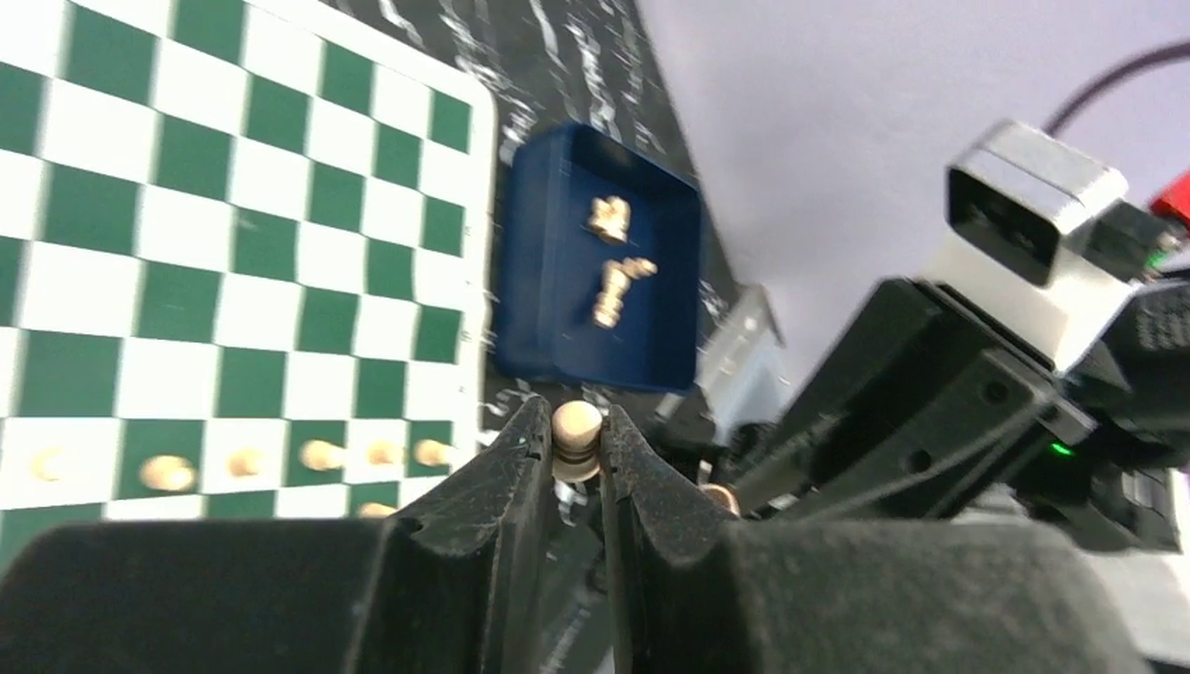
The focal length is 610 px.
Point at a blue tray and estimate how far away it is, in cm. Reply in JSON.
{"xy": [552, 209], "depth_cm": 41.4}
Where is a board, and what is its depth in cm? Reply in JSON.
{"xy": [250, 150], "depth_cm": 31.9}
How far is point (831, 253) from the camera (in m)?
0.662
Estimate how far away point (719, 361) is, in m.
0.672
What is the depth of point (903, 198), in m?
0.587
